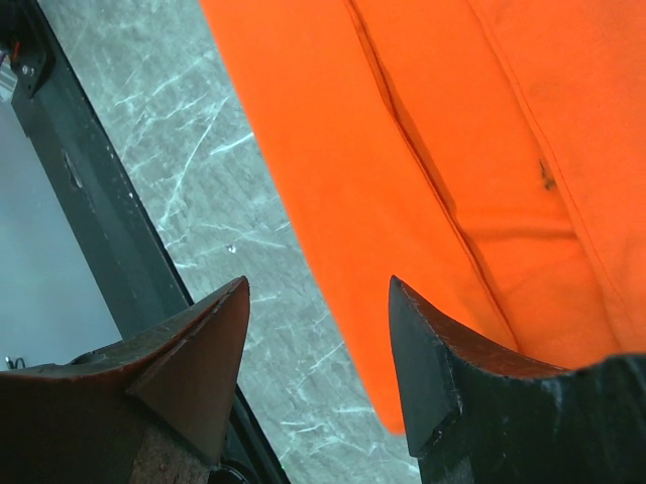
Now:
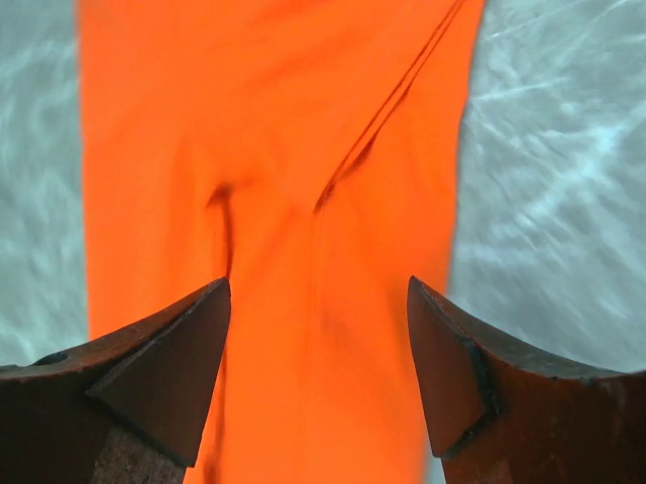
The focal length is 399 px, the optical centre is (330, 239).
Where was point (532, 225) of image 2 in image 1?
out of view
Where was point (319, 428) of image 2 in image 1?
[336, 71]
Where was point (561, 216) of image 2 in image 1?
out of view
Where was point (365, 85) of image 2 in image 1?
out of view
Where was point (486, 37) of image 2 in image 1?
out of view
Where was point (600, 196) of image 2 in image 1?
out of view
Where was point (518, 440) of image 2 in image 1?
on the gripper
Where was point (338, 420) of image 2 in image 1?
[351, 53]
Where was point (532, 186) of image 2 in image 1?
out of view
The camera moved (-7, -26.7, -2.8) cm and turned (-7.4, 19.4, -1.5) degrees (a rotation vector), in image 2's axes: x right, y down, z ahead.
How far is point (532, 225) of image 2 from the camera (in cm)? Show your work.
Same point in image 1: out of view, so can't triangulate
Depth by eye ~ 20.9 cm
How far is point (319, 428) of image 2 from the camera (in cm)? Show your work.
Same point in image 1: (336, 71)
Lens distortion: small
Without the rotation = (336, 71) rotated by (7.4, -19.4, 1.5) degrees = (197, -7)
Parallax in y = -7 - 428 = -435 px
Pixels from centre = -7 - 239 = -246 px
Depth = (focal length * move down - pixels from centre * move ahead) / parallax = (399 * (-26.7) - (-246) * (-2.8)) / (-435) = (-10653.3 - 688.8) / (-435) = -11342.1 / (-435) = 26.1 cm
